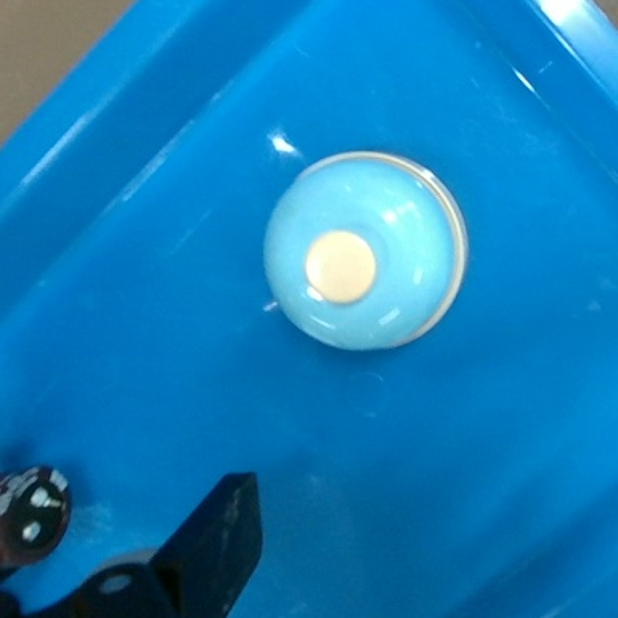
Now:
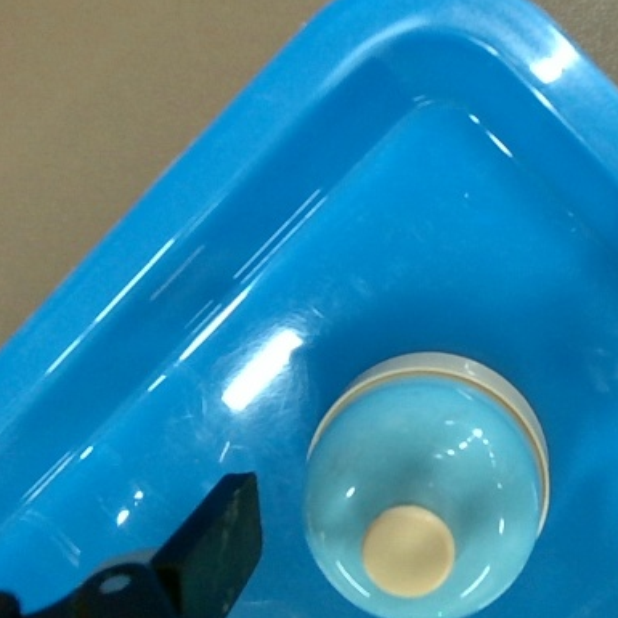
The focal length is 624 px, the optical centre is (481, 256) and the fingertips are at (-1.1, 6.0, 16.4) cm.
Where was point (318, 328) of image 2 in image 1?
[293, 127]
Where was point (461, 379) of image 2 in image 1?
[417, 174]
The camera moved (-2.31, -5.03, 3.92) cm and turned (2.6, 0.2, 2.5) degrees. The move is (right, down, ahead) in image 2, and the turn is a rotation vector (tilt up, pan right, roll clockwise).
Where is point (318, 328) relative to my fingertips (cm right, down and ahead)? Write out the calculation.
Match in image 1: (293, 127)
Lens distortion: small
With the camera's turn undone = (293, 127) rotated by (-2.6, -0.2, -2.5) degrees = (287, 164)
Shift in y = 164 - 328 = -164 px
Pixels from centre = 164 - 256 = -92 px
Depth = (focal length * move down - pixels from centre * move ahead) / shift = (624 * (-5.03) - (-92) * 3.92) / (-164) = (-3138.72 - (-360.64)) / (-164) = -2778.08 / (-164) = 16.9 cm
Right of the camera = (x - centre x) * depth / focal length = (318 - 481) * 16.9 / 624 = -4.4 cm
Down from the camera = (y - centre y) * depth / focal length = (328 - 256) * 16.9 / 624 = 1.9 cm
From the fingertips = (right, down, depth) - fingertips = (-4.4, 1.9, 16.9) - (-1.1, 6.0, 16.4) = (-3.3, -4.1, 0.5) cm
Between the fingers? no
